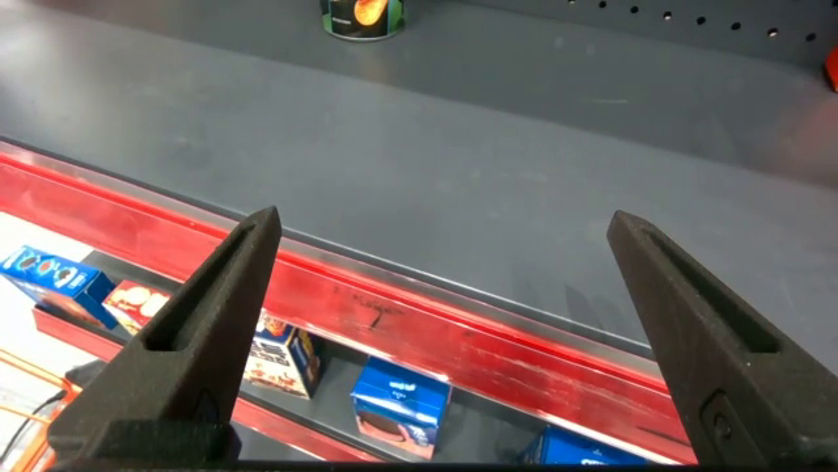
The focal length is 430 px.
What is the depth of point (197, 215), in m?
0.222
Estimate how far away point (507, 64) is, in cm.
30.2
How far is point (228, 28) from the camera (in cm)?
33.5
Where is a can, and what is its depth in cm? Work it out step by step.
Position in the image: (362, 28)
Edges: (322, 20), (403, 20)
Apparent span = 403 - 322 = 81 px
Physical span ~ 6.2 cm
Depth = focal length * physical span / apparent span = 430 * 6.2 / 81 = 32.9 cm
